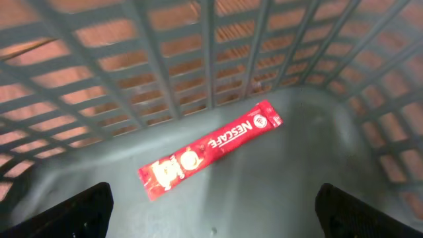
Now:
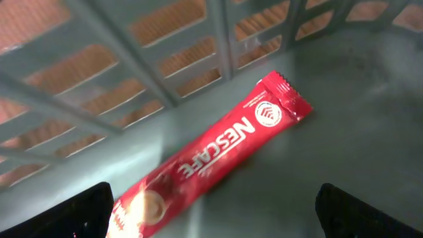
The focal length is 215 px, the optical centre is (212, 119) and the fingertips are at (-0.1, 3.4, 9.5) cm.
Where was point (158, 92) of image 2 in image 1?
[210, 99]
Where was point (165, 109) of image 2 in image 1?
[207, 109]
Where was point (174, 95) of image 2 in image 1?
[214, 103]
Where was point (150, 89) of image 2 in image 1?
[207, 97]
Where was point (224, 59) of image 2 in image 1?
[243, 89]
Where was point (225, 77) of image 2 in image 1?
[241, 98]
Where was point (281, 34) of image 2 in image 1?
[273, 82]
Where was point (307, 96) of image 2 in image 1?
[281, 116]
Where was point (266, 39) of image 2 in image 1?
[264, 84]
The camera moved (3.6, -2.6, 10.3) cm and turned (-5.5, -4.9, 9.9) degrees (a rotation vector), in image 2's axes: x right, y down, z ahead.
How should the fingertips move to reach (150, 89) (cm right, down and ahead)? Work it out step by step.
Same point in image 1: (207, 97)
Lens distortion: small
With the camera's turn undone = (207, 97) rotated by (5.5, 4.9, -9.9) degrees = (220, 76)
Parallax in x = 220 - 150 = 70 px
Pixels from centre = 220 - 212 = 8 px
Depth = (focal length * move right - pixels from centre * move ahead) / parallax = (215 * 3.6 - 8 * 10.3) / 70 = (774 - 82.4) / 70 = 691.6 / 70 = 9.9 cm
Right of the camera = (x - centre x) * depth / focal length = (150 - 212) * 9.9 / 215 = -2.9 cm
Down from the camera = (y - centre y) * depth / focal length = (89 - 119) * 9.9 / 215 = -1.4 cm
From the fingertips = (right, down, depth) - fingertips = (-2.9, -1.4, 9.9) - (-0.1, 3.4, 9.5) = (-2.8, -4.8, 0.4) cm
Between the fingers? no
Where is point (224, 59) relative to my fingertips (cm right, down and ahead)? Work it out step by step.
Same point in image 1: (243, 89)
Lens distortion: small
With the camera's turn undone = (243, 89) rotated by (5.5, 4.9, -9.9) degrees = (255, 60)
Parallax in x = 255 - 224 = 31 px
Pixels from centre = 255 - 212 = 43 px
Depth = (focal length * move right - pixels from centre * move ahead) / parallax = (215 * 3.6 - 43 * 10.3) / 31 = (774 - 442.9) / 31 = 331.1 / 31 = 10.7 cm
Right of the camera = (x - centre x) * depth / focal length = (224 - 212) * 10.7 / 215 = 0.6 cm
Down from the camera = (y - centre y) * depth / focal length = (59 - 119) * 10.7 / 215 = -3.0 cm
From the fingertips = (right, down, depth) - fingertips = (0.6, -3.0, 10.7) - (-0.1, 3.4, 9.5) = (0.7, -6.4, 1.2) cm
Between the fingers? no
